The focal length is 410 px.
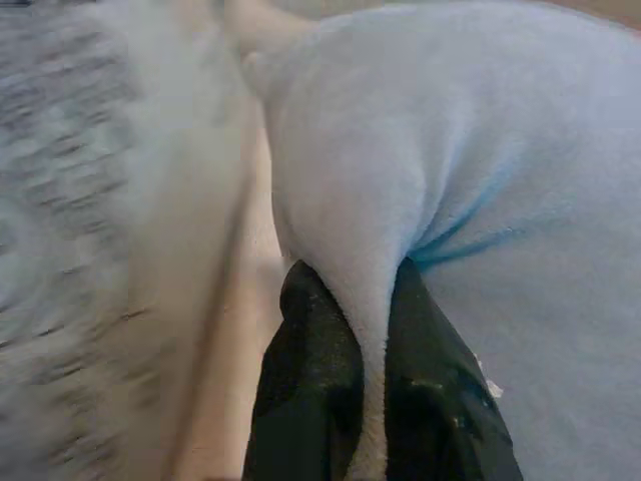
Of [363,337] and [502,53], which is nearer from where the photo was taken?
[363,337]

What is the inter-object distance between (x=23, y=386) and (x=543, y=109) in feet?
0.623

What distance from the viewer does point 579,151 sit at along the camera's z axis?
0.340ft

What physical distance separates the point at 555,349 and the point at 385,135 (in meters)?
0.059

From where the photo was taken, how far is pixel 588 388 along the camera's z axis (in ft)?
0.272

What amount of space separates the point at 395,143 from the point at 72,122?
0.193 meters

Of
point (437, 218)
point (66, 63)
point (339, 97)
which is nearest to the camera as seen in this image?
point (437, 218)

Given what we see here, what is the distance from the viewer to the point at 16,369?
0.473 feet

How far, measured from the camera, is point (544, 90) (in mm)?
109

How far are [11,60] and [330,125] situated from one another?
183 millimetres

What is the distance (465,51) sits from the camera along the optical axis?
0.380 feet

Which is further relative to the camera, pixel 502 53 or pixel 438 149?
pixel 502 53

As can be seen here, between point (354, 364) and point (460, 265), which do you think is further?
point (460, 265)

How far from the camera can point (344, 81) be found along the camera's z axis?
118 mm

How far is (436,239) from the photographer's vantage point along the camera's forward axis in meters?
0.094

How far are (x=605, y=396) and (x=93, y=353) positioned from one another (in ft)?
0.605

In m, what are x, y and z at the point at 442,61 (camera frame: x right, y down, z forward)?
(0.033, -0.051, 0.113)

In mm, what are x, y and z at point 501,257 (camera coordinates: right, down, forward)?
(42, 3, 97)

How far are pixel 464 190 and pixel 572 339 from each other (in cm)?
4.0

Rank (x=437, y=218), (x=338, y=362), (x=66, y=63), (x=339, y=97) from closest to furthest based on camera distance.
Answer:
1. (x=338, y=362)
2. (x=437, y=218)
3. (x=339, y=97)
4. (x=66, y=63)

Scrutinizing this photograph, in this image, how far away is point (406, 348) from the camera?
0.204 feet

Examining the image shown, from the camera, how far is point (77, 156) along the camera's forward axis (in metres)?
0.203

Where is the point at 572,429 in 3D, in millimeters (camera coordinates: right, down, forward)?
(49, 37, 80)
